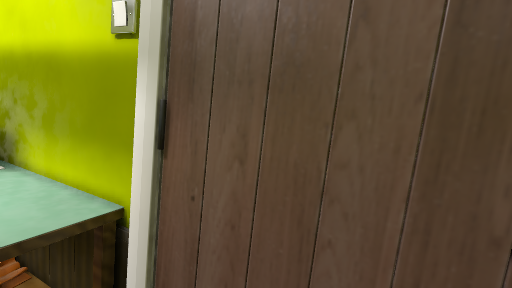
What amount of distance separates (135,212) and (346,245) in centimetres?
37.9

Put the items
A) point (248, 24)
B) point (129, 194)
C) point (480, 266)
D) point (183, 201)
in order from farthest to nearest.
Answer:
point (129, 194), point (183, 201), point (248, 24), point (480, 266)

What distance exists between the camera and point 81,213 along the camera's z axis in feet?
1.978

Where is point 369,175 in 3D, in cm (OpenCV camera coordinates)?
(14.1, 3.9, 30.6)

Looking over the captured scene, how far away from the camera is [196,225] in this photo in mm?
429

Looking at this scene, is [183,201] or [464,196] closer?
[464,196]

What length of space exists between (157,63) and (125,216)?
453mm

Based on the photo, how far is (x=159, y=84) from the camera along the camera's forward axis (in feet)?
1.421

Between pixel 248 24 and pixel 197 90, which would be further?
pixel 197 90

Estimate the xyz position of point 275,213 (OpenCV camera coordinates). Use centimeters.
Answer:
(2.9, 10.3, 36.4)

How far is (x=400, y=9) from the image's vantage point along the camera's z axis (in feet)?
0.923

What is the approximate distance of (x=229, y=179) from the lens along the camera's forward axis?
394 millimetres

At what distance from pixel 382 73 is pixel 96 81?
0.717m

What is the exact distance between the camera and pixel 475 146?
0.855ft

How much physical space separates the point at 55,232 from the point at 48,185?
32.3 cm

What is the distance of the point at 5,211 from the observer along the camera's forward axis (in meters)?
0.572

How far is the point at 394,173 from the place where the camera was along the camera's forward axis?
29.4cm

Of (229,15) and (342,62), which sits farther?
(229,15)

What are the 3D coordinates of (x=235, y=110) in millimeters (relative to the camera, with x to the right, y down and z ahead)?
(-32, -52, 382)

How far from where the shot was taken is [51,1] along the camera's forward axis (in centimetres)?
75.1

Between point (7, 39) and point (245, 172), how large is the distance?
1.089m

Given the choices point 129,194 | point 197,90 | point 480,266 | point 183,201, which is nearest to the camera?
point 480,266

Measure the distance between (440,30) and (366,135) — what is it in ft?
0.443
